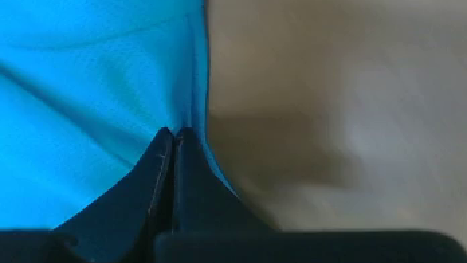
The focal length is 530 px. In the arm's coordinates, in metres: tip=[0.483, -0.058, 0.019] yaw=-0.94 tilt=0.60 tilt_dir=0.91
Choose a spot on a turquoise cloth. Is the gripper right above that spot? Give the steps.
Turquoise cloth: at (6, 15)
Spot straight below the gripper: (176, 137)
Offset right in the image ≈ -0.045 m
Offset up in the image ≈ 0.035 m
Image right, in the arm's axes = (cos(yaw), sin(yaw)) = (cos(-0.94), sin(-0.94)) = (0.590, -0.808)
Image up, in the arm's axes = (-sin(yaw), cos(yaw)) = (0.808, 0.590)
Move = offset right × image right + offset up × image up = -0.045 × (0.590, -0.808) + 0.035 × (0.808, 0.590) = (0.002, 0.057) m
Target = tip + move = (0.483, -0.058) + (0.002, 0.057) = (0.485, -0.001) m
Distance to move = √(0.002² + 0.057²) = 0.057 m
Lined up (within 0.02 m)? 0.057 ≥ 0.02, so no
